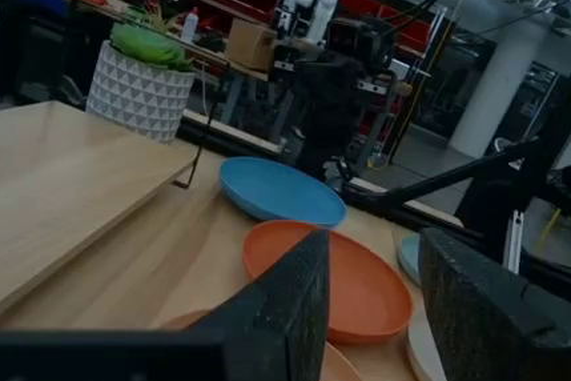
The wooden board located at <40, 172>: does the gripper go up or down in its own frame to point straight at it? down
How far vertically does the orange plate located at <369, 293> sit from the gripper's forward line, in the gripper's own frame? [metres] 0.25 down
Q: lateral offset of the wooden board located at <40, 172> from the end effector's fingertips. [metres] 0.28 to the left
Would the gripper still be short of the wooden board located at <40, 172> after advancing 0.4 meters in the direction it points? No
